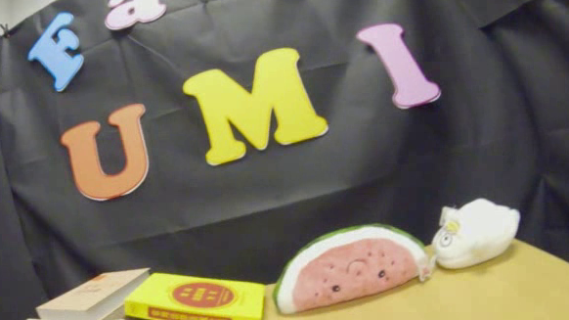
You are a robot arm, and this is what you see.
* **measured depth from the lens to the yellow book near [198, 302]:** 508 mm
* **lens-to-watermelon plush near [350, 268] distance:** 538 mm
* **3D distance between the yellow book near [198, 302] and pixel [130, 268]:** 482 mm
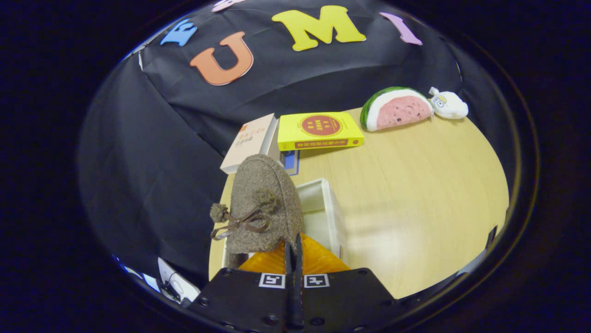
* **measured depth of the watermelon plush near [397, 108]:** 368 mm
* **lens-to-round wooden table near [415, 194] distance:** 278 mm
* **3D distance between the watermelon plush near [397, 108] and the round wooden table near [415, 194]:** 311 mm
